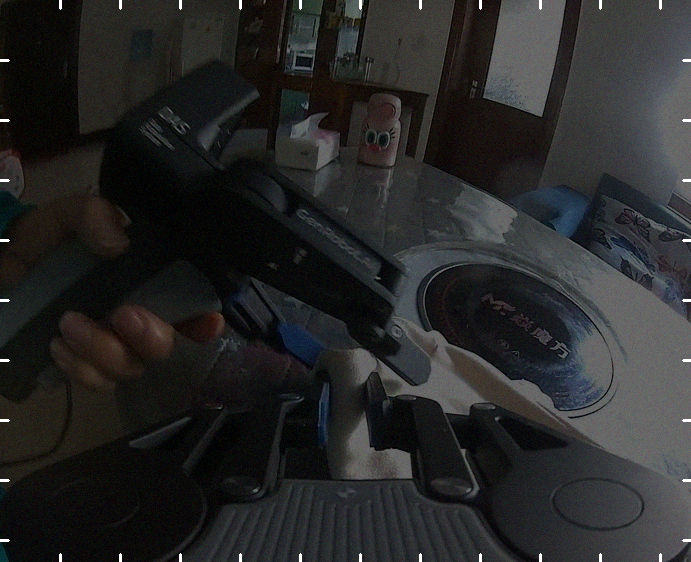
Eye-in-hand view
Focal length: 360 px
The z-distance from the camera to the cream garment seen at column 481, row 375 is 0.24 metres.
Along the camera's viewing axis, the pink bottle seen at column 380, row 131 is 0.68 metres out.
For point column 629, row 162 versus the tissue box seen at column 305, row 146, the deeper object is point column 629, row 162.
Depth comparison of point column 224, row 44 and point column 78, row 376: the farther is point column 224, row 44.
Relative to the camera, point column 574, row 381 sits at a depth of 0.28 metres.
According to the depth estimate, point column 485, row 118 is 2.17 metres from the camera.
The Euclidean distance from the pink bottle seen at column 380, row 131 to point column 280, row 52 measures 3.95 metres.
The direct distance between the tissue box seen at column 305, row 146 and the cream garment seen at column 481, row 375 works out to 0.52 metres.
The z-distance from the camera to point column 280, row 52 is 3.65 metres.
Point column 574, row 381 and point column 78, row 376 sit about 0.37 metres from each other.
